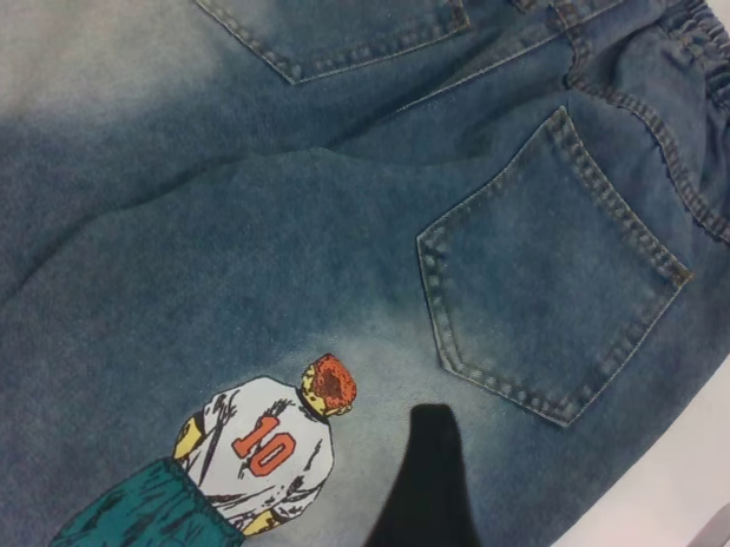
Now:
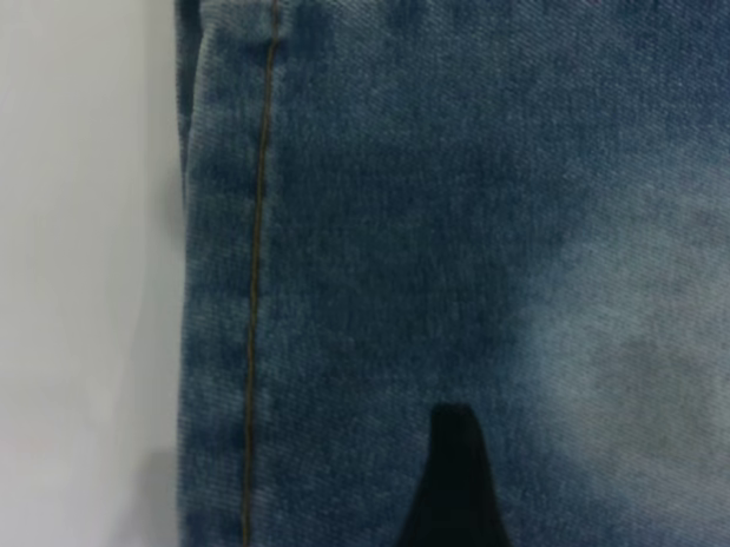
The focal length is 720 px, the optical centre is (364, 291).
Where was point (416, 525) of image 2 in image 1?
on the gripper
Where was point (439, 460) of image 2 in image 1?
on the gripper
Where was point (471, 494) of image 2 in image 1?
on the gripper
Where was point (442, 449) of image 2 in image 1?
on the gripper
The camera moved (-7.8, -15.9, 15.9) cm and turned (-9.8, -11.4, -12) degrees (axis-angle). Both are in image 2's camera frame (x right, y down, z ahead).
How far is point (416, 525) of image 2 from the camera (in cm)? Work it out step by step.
In image 1: it moves with the camera, so can't triangulate
Estimated depth ≈ 9.0 cm
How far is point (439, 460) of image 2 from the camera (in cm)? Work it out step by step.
In image 1: it moves with the camera, so can't triangulate
Estimated depth ≈ 10.5 cm
